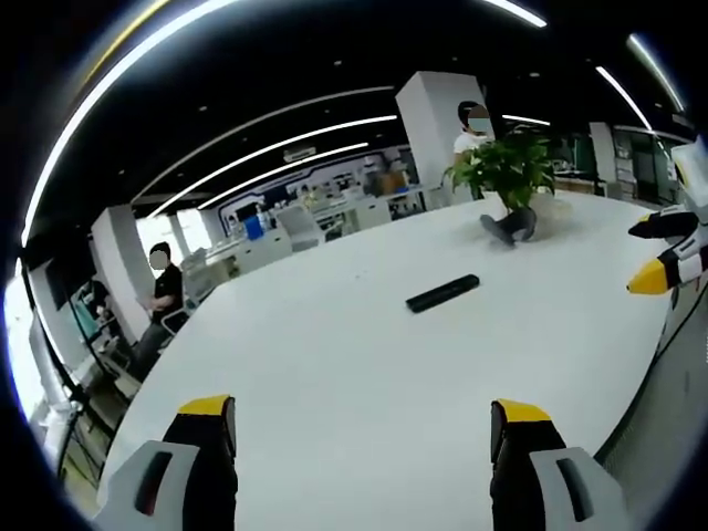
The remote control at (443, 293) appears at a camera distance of 41.4 centimetres.
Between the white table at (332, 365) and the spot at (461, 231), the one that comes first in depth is the white table at (332, 365).
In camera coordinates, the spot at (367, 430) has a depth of 21.8 centimetres.
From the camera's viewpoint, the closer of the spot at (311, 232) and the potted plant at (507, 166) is the potted plant at (507, 166).
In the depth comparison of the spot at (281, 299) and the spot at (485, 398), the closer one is the spot at (485, 398).
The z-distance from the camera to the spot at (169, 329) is 134.2 centimetres.
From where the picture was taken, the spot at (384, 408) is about 24.1 centimetres away.
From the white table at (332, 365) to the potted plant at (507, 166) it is 64.9 centimetres.
